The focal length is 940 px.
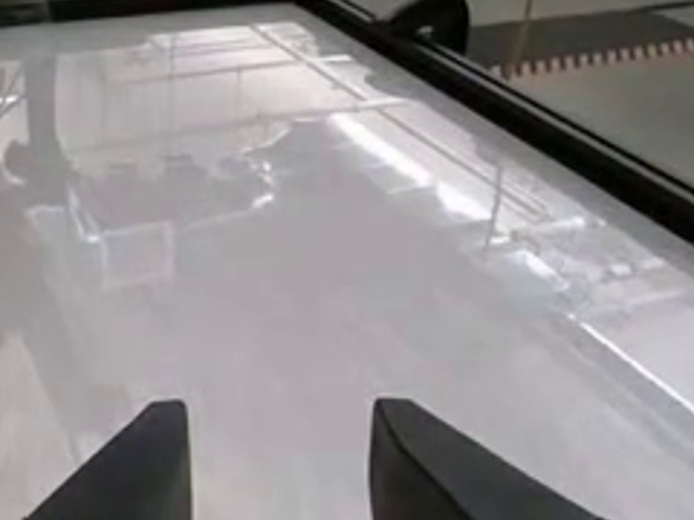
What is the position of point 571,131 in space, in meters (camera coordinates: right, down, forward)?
(0.120, -0.070, 0.548)

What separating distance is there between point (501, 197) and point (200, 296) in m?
0.18

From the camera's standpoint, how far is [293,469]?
0.30 metres

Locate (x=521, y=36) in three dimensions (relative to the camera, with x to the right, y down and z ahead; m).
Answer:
(0.694, -0.918, 4.074)

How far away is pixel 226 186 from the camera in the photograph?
48.6 centimetres

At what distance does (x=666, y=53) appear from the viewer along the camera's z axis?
4.04m

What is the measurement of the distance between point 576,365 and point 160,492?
0.31 m

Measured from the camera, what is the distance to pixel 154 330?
14.27 inches

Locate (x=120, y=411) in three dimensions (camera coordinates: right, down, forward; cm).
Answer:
(-7.9, 5.2, 31.6)

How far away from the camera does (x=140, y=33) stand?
717mm

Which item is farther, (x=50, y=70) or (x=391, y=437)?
(x=50, y=70)

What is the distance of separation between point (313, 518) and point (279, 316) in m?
0.11

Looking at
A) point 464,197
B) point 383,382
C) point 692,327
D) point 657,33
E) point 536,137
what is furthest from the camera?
point 657,33

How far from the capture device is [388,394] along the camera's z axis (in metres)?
0.34

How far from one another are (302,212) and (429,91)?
0.685 ft

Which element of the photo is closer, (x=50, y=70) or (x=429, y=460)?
(x=429, y=460)

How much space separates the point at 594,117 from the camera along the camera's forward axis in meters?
3.36

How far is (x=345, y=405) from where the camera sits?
0.33 meters

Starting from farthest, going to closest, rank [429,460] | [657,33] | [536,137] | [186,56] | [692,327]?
[657,33] > [186,56] > [536,137] > [692,327] > [429,460]

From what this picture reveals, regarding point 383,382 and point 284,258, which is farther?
point 284,258

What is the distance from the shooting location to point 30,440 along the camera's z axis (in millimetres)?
297

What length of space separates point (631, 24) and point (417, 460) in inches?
178.82

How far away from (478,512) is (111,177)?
42.9 centimetres
